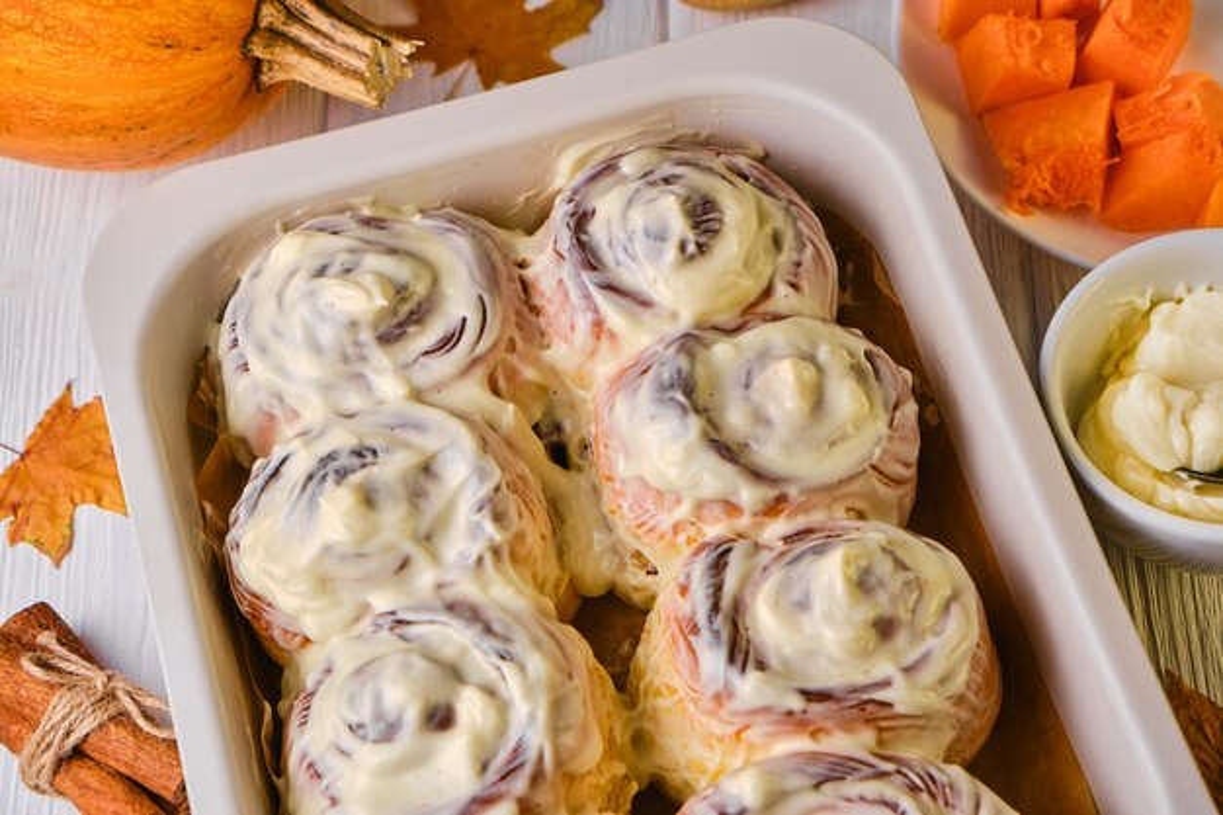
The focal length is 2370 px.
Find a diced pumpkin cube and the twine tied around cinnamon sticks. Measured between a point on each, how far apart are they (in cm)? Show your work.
Diced pumpkin cube: at (1055, 147), depth ≈ 56.4 cm
Twine tied around cinnamon sticks: at (79, 710), depth ≈ 53.8 cm
Gap across the image ≈ 26.2 cm
Depth gap = 56.4 - 53.8 = 2.6 cm
Distance = sqrt(gap across the image^2 + depth gap^2) = sqrt(26.2^2 + 2.6^2) = 26.3 cm
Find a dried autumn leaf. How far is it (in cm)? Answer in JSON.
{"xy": [1200, 729], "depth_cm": 52.7}
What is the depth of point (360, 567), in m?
0.482
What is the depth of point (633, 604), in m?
0.519
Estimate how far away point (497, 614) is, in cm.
47.9
